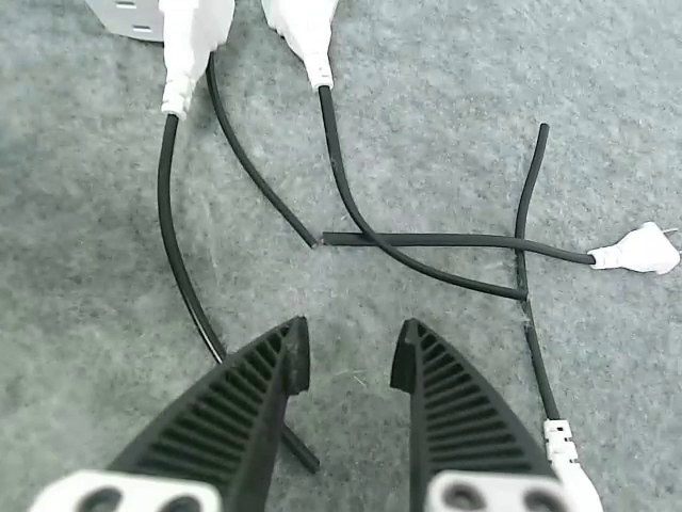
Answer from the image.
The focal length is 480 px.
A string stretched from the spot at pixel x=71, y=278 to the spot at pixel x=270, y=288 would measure 6 centimeters.
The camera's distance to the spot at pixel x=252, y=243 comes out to 17 centimeters.
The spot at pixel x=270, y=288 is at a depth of 17 centimeters.
